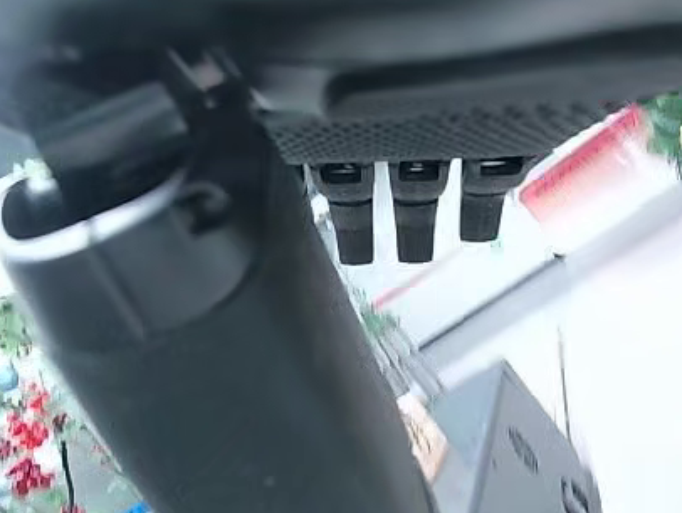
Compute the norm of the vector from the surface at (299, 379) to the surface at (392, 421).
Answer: 2.2cm
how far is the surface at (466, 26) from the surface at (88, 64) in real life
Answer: 3.7cm
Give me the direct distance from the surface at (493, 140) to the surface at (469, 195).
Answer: 6.0cm
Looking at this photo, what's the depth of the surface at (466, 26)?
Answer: 5.0cm
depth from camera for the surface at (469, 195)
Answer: 14.1cm
